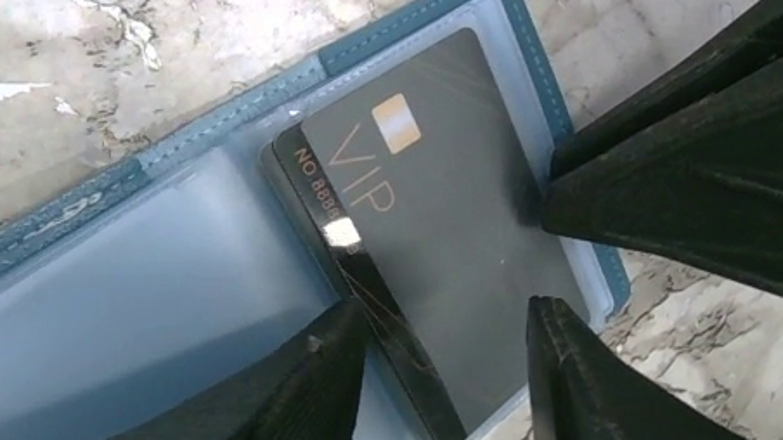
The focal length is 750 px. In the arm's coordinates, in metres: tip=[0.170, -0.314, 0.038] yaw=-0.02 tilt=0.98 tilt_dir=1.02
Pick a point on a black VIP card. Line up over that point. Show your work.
Black VIP card: at (401, 167)
Going straight down, the gripper lands at: (392, 297)
Offset right in the image ≈ 0.002 m
Offset up in the image ≈ 0.028 m
Image right, in the arm's axes = (cos(yaw), sin(yaw)) = (cos(-0.02), sin(-0.02)) = (1.000, -0.020)
Image up, in the arm's axes = (-sin(yaw), cos(yaw)) = (0.020, 1.000)
Move = offset right * image right + offset up * image up = 0.002 * (1.000, -0.020) + 0.028 * (0.020, 1.000) = (0.003, 0.028) m
Target = tip + move = (0.170, -0.314) + (0.003, 0.028) = (0.173, -0.286) m
Distance to move = sqrt(0.003^2 + 0.028^2) = 0.028 m
Lined up to begin with (within 0.02 m)? 0.028 >= 0.02, so no
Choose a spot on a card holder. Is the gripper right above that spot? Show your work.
Card holder: at (49, 338)
Going straight down, the gripper lands at: (392, 297)
Offset right in the image ≈ -0.066 m
Offset up in the image ≈ 0.000 m
Image right, in the arm's axes = (cos(yaw), sin(yaw)) = (cos(-0.02), sin(-0.02)) = (1.000, -0.020)
Image up, in the arm's axes = (-sin(yaw), cos(yaw)) = (0.020, 1.000)
Move = offset right * image right + offset up * image up = -0.066 * (1.000, -0.020) + 0.000 * (0.020, 1.000) = (-0.066, 0.001) m
Target = tip + move = (0.170, -0.314) + (-0.066, 0.001) = (0.104, -0.313) m
Distance to move = sqrt((-0.066)^2 + 0.001^2) = 0.066 m
Lined up (within 0.02 m)? 0.066 >= 0.02, so no
